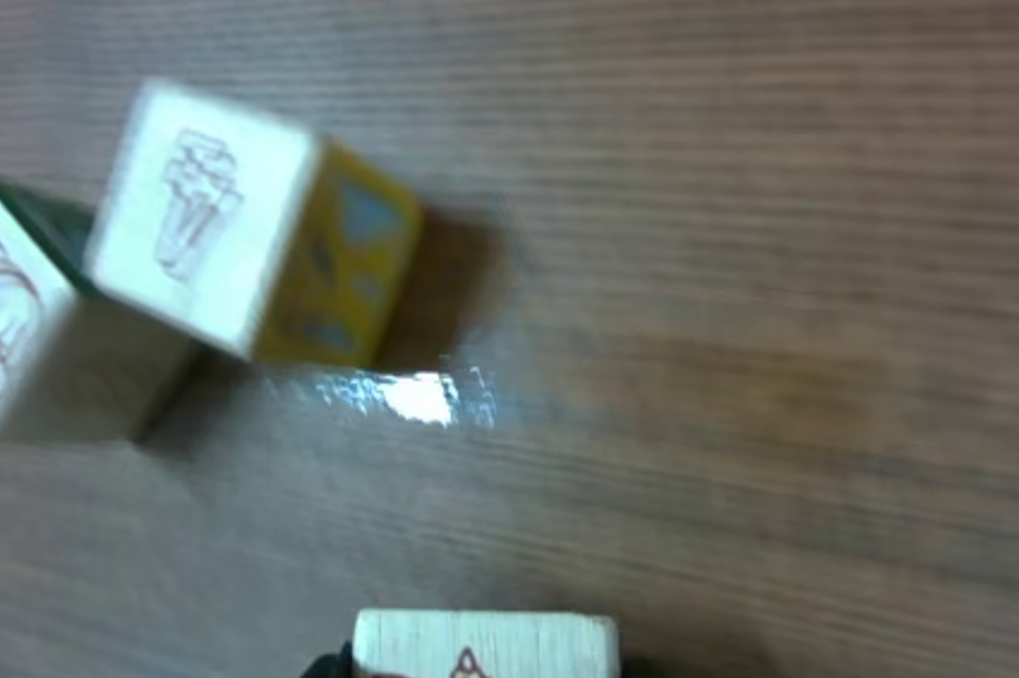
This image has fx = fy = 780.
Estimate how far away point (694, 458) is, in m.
0.108
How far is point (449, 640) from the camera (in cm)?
8.7
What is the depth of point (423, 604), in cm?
12.2
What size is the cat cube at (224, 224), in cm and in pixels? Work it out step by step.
True size ≈ 4.3 cm
Edge pixels: (109, 183), (398, 286)
Size in pixels = sqrt((398 - 109)^2 + (286 - 183)^2) = 307 px
